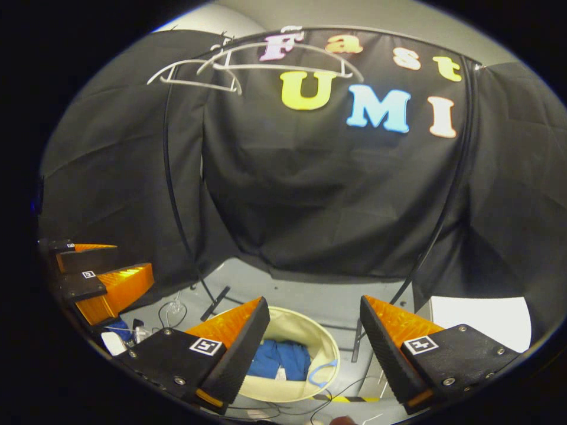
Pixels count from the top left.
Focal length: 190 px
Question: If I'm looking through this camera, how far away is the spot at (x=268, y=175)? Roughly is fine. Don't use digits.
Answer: one thousand eighty-five millimetres

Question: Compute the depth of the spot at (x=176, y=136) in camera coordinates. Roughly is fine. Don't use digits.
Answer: eight hundred fifty-eight millimetres

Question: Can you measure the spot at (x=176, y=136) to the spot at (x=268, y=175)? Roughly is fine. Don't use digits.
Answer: six hundred nineteen millimetres

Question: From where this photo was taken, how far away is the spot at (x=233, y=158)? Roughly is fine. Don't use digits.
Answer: one thousand one hundred one millimetres

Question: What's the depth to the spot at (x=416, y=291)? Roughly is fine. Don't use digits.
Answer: one thousand thirty-three millimetres

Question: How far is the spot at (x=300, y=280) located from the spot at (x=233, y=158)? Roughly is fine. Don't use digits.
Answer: nine hundred ninety-three millimetres

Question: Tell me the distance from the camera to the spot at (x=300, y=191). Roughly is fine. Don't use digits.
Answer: one thousand seventy-seven millimetres

